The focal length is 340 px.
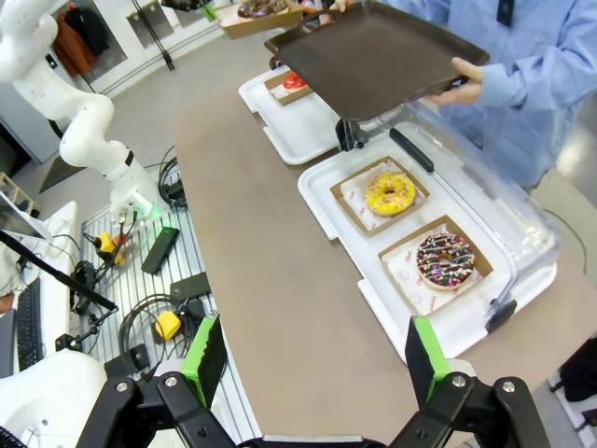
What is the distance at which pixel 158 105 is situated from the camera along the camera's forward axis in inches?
118.31

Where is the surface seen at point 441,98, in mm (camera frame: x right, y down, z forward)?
(208, -200, 454)

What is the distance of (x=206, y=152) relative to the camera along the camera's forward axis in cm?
87.3

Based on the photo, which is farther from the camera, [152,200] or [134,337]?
[152,200]

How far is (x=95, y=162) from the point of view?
0.81m

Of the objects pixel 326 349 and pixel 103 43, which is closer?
pixel 326 349

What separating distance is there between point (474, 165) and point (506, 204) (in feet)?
0.24

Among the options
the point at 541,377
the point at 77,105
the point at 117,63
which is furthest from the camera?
the point at 117,63

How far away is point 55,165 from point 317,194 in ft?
13.23

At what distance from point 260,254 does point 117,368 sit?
0.51 metres

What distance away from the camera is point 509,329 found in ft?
1.44

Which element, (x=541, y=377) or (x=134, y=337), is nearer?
(x=541, y=377)

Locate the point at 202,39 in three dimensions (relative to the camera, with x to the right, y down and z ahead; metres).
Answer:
(-1.266, -2.418, 3.675)

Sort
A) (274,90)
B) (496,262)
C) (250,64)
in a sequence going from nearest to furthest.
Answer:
(496,262) → (274,90) → (250,64)

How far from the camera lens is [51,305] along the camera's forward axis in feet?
2.78

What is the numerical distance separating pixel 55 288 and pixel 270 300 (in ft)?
2.67

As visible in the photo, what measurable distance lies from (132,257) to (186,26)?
3.76 m

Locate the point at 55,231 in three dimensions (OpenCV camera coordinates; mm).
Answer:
(-938, 2, 1043)

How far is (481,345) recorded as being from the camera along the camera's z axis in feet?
1.45

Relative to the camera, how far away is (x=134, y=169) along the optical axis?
93.1 centimetres

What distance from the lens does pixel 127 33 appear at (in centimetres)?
319.9

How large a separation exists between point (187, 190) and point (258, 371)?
0.49 m

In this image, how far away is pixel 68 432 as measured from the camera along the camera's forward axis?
0.37m
